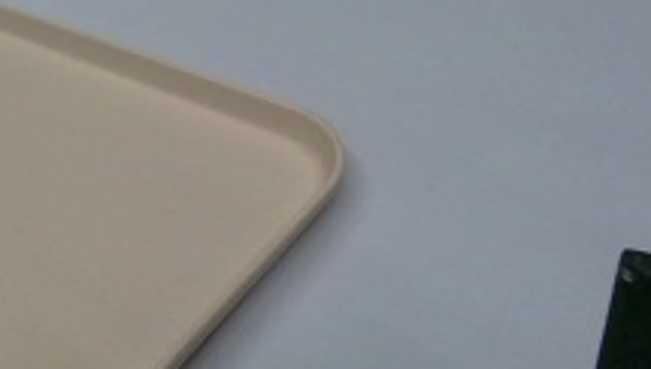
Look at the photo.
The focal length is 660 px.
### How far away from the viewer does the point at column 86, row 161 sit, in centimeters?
I'd estimate 24.7 cm.

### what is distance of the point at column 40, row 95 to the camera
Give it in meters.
Around 0.279 m.

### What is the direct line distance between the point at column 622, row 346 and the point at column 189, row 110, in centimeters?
I get 21.6 cm.

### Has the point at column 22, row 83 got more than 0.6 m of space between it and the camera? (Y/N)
N

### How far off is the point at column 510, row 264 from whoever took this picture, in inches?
I'd say 8.9 in.

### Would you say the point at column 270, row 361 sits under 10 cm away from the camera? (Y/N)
N

